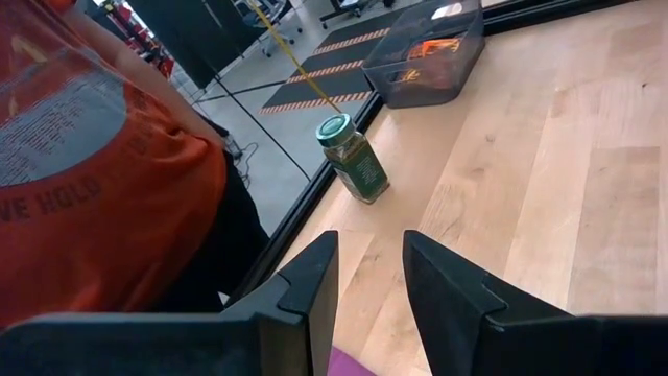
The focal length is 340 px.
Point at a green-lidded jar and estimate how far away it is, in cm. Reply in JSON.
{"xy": [355, 158], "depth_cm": 38.6}
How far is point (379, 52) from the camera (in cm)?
56.6
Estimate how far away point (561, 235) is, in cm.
28.3
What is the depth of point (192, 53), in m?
4.80
